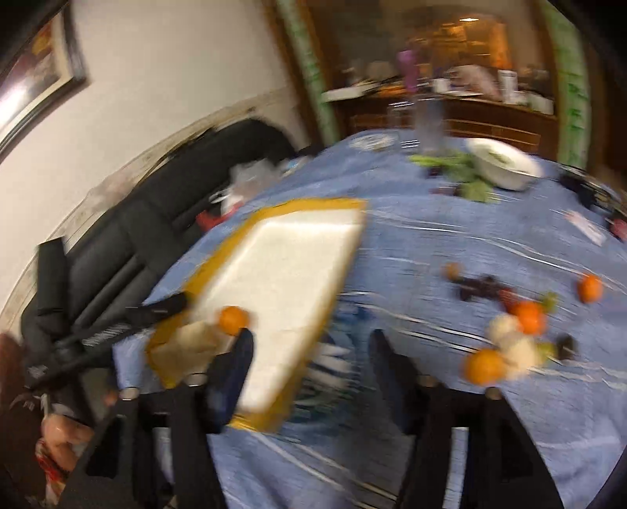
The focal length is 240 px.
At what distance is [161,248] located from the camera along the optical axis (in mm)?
882

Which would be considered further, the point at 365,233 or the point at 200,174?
the point at 200,174

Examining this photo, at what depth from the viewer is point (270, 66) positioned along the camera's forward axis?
1237 mm

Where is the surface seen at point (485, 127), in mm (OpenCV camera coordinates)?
(769, -628, 699)

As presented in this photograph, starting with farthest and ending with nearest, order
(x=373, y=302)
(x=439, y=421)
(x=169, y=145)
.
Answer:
(x=169, y=145) → (x=373, y=302) → (x=439, y=421)

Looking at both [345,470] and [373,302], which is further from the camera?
[373,302]

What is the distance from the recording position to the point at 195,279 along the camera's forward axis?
298mm

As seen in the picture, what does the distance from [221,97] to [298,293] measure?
4.792ft

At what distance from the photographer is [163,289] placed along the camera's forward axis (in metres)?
0.347

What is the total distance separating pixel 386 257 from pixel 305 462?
236mm

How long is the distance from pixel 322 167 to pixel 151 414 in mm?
558

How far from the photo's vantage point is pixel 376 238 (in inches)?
12.18

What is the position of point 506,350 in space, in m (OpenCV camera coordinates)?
(0.162, 0.066, 0.139)

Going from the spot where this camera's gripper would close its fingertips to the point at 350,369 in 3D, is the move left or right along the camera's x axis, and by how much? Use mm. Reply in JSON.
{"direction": "right", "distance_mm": 35}

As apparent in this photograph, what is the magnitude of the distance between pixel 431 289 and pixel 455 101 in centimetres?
103.6

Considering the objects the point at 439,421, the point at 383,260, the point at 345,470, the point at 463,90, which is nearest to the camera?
the point at 439,421

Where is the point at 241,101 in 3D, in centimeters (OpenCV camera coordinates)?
(-43.4, -107.4, 121.5)

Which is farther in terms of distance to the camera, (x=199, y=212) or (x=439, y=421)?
(x=199, y=212)

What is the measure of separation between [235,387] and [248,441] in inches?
5.47

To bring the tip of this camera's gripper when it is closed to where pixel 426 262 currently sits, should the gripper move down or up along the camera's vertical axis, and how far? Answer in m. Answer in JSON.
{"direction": "up", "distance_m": 0.046}

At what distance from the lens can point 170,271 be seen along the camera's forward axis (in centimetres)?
38.5

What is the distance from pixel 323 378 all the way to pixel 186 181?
3.585ft

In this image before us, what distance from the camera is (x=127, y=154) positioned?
848 mm

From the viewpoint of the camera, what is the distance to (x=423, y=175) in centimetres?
40.3

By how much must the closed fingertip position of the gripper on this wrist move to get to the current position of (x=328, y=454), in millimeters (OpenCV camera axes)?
(14, 109, 19)

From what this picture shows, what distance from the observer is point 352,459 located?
141 mm

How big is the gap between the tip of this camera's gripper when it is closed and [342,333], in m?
0.107
